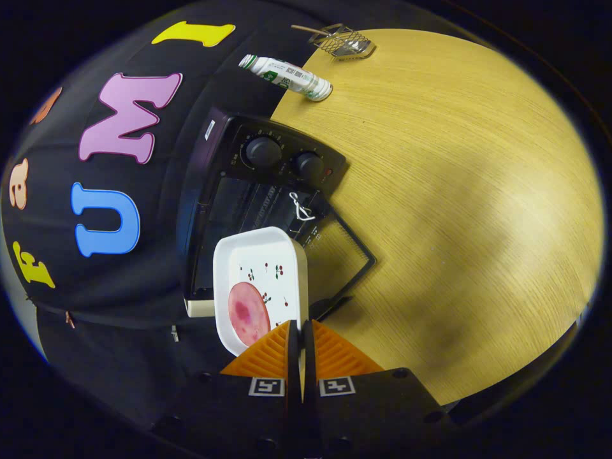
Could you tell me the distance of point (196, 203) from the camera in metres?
0.223

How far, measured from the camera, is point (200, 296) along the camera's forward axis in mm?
319

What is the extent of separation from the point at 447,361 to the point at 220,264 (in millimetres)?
320

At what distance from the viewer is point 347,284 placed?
0.291m

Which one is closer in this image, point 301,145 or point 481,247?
point 481,247

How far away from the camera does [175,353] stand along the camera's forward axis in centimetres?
60.7

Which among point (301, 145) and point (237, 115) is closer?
point (237, 115)

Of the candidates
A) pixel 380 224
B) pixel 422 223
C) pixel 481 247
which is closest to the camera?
pixel 481 247

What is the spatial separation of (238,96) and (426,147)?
61.9 centimetres

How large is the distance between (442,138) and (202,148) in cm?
30.6

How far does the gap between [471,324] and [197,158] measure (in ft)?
1.383

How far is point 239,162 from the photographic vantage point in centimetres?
20.9

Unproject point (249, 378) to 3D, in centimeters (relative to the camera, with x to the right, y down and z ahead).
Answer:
(-2.3, 7.0, 6.2)

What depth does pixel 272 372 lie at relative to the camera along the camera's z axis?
0.076m

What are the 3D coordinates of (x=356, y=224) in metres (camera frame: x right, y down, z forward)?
(0.072, -0.008, 0.291)

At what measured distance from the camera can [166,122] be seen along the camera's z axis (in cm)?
46.3

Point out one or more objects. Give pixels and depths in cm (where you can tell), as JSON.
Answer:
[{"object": "white tray", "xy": [263, 271]}, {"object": "bottle", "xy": [287, 78]}, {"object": "food", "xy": [248, 312]}, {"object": "wire basket", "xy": [343, 42]}, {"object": "oven", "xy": [267, 190]}, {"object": "table", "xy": [464, 190], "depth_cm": 17.8}]

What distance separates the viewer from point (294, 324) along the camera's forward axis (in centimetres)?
13.3
